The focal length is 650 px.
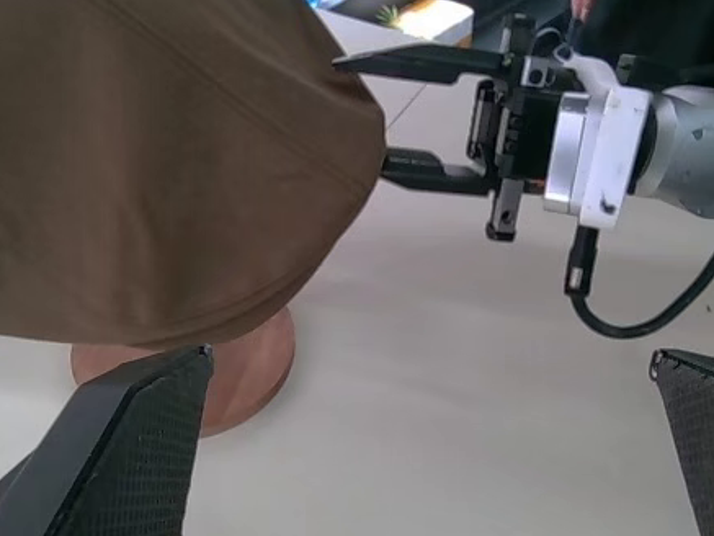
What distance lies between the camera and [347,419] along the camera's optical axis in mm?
391

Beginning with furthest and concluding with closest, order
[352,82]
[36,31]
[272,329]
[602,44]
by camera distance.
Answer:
[602,44], [272,329], [352,82], [36,31]

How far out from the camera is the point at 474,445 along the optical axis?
1.245ft

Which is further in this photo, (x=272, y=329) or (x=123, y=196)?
(x=272, y=329)

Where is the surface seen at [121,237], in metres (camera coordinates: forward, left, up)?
(0.240, 0.087, 0.011)

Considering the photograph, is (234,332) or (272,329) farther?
(272,329)

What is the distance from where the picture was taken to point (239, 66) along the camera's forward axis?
24.3cm

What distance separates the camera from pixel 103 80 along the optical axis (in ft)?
0.73

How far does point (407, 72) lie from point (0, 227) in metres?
0.19

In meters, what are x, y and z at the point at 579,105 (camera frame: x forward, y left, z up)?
(0.293, -0.100, 0.073)

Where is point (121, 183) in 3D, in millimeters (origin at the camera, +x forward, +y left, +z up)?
(232, 83, 30)

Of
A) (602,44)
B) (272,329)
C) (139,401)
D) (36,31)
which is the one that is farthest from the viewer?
(602,44)

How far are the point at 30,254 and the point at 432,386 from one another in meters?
0.25

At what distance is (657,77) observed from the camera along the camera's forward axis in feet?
1.03

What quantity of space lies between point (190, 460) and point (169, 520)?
0.01m

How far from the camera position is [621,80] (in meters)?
0.31

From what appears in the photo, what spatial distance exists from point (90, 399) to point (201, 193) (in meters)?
0.18

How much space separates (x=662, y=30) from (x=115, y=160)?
72.0cm

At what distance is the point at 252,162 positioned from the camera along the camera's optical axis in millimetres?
254

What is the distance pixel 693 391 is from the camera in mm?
91

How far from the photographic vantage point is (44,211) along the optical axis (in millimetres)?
229

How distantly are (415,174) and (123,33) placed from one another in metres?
0.17

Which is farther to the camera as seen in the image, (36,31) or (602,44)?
(602,44)
